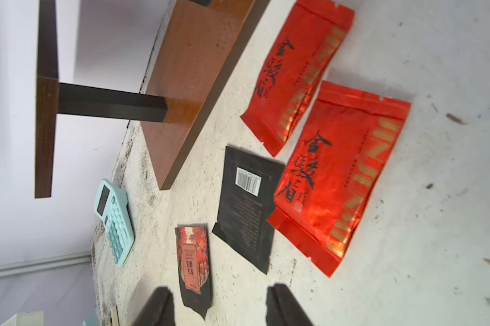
To line the gripper up with the red sachet at 317,25 in its own frame, it must move 7.4 cm up.
The forward distance from the fingertips along the gripper's pointing direction to the red sachet at 317,25 is 13.5 cm.
Relative to the gripper, the red sachet at 317,25 is on the right.
